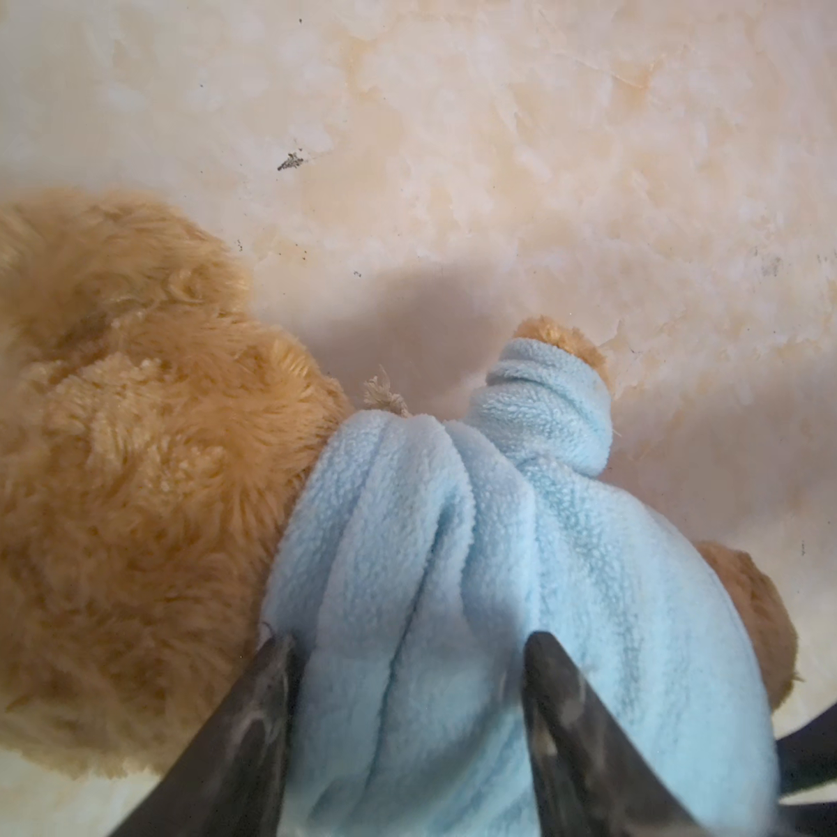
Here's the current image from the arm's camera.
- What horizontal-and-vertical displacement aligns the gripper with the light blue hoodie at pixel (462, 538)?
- right by 0.5 in and up by 0.8 in
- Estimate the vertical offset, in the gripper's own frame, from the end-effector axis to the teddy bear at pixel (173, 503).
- up by 1.0 in
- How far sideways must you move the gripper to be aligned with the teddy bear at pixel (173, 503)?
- left by 1.8 in
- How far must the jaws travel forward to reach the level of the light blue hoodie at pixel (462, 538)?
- roughly 0.5 in
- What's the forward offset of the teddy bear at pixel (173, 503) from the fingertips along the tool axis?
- roughly 0.6 in
